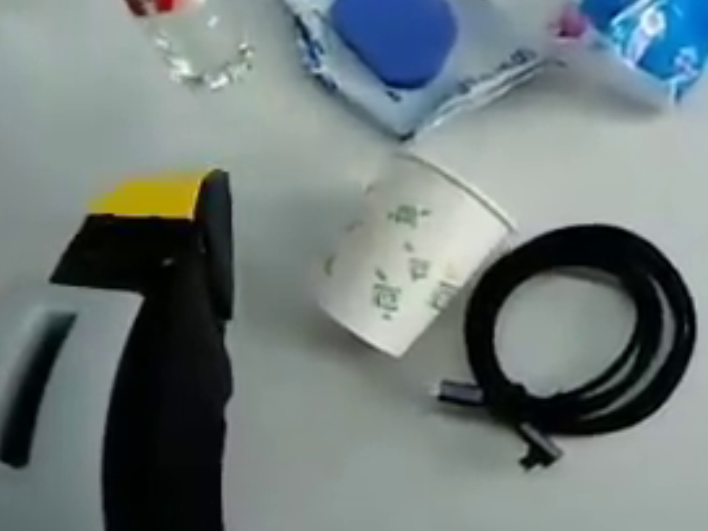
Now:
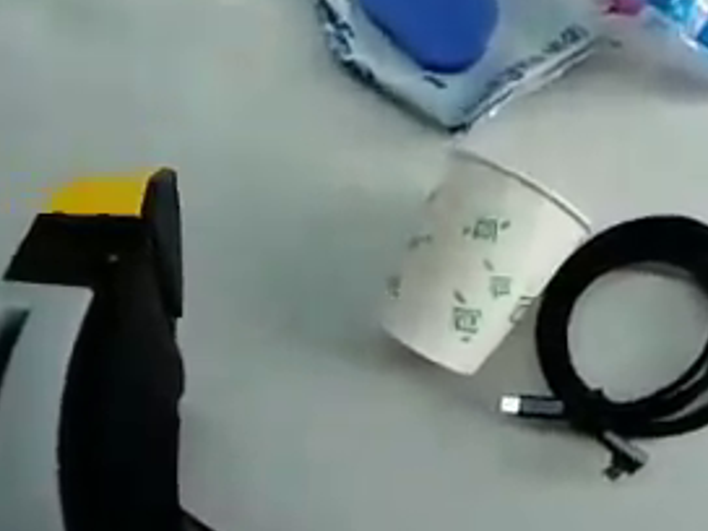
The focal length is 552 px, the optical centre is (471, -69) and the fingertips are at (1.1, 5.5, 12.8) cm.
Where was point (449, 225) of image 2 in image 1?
[377, 211]
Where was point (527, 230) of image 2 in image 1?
[446, 219]
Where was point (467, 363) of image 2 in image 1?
[394, 344]
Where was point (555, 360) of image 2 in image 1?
[481, 354]
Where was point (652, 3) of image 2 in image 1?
[596, 28]
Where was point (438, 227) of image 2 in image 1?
[369, 214]
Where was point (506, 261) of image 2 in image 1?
[425, 245]
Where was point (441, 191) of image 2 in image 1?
[376, 185]
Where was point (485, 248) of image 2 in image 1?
[406, 232]
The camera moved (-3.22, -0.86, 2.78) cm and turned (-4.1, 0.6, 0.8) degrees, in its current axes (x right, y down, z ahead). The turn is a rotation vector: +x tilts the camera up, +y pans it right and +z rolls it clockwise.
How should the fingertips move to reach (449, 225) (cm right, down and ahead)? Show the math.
In image 1: (377, 211)
Lens distortion: too large to triangulate
Depth ≈ 19.3 cm
Right of the camera ≈ -0.9 cm
Down from the camera ≈ 11.4 cm
From the fingertips = (right, down, depth) - fingertips = (-0.9, 11.4, 19.3) - (1.1, 5.5, 12.8) = (-2.0, 5.9, 6.5) cm
Would closing now pinch that exact spot? no
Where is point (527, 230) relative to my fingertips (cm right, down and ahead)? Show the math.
In image 1: (446, 219)
Lens distortion: too large to triangulate
Depth ≈ 18.9 cm
Right of the camera ≈ 2.1 cm
Down from the camera ≈ 11.5 cm
From the fingertips = (right, down, depth) - fingertips = (2.1, 11.5, 18.9) - (1.1, 5.5, 12.8) = (1.0, 6.0, 6.1) cm
Would closing now pinch that exact spot? no
